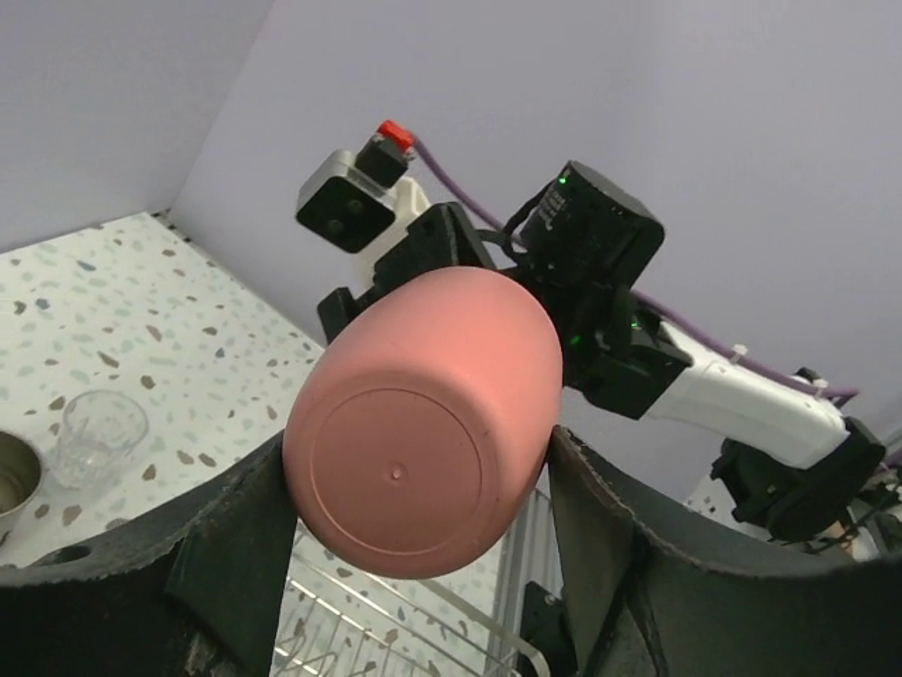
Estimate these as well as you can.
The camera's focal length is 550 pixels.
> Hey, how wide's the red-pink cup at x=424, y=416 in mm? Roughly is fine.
54 mm
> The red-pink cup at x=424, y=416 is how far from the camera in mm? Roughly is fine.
112 mm
